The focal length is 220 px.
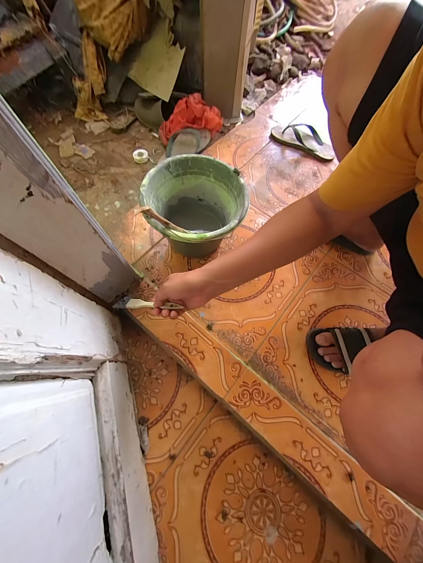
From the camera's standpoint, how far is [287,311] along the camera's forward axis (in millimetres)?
569

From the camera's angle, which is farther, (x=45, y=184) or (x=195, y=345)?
(x=195, y=345)

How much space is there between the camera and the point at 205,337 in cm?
51.3

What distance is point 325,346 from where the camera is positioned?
51.5 centimetres

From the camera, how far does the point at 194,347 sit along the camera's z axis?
1.644ft

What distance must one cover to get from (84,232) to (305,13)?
167.6 cm

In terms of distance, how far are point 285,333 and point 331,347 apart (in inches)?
4.20

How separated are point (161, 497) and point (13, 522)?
14.51 inches

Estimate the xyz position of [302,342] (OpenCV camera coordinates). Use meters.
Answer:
(0.229, 0.154, 0.544)

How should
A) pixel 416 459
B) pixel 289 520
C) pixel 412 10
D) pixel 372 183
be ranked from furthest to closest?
pixel 289 520 > pixel 412 10 > pixel 372 183 > pixel 416 459

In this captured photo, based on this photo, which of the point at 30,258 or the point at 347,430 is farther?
the point at 30,258

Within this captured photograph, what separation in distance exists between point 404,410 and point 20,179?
423 mm

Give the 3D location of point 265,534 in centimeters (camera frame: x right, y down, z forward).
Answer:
(10.7, 50.5, 43.1)

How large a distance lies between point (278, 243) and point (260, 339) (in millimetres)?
273

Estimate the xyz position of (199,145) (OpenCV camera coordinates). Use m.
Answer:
(-0.044, -0.487, 0.773)

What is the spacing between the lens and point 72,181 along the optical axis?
0.729 metres

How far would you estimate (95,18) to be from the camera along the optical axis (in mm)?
740

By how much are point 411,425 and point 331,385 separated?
1.248 feet

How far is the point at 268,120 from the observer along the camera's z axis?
33.69 inches

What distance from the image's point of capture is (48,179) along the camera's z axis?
0.810 feet

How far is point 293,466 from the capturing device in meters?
0.424

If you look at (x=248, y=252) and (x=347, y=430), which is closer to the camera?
(x=347, y=430)

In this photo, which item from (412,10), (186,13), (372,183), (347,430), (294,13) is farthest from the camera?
(294,13)
